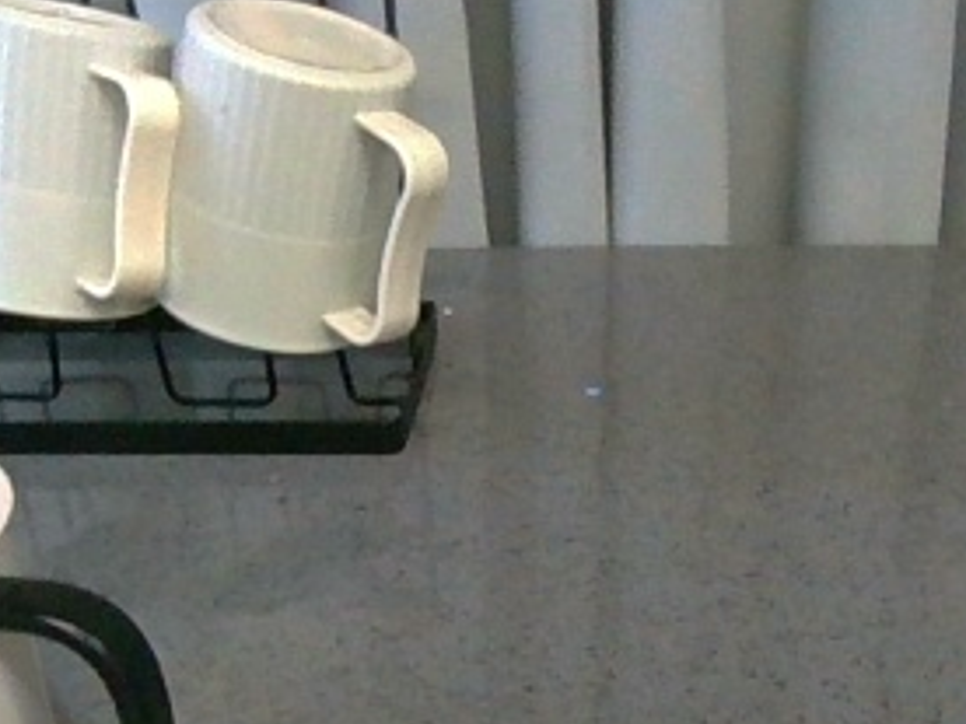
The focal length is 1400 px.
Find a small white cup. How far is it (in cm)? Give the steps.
Position in the image: (54, 99)
Edges: (40, 315), (61, 5)
Apparent size = √((61 − 40)² + (315 − 5)²) = 311 px
Actual size ≈ 10.1 cm
Distance = focal length × actual size ÷ apparent size = 1400 × 10.1 ÷ 311 = 45.5 cm
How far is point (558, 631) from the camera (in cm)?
41.4
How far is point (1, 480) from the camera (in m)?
0.31
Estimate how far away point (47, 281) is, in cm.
47.0
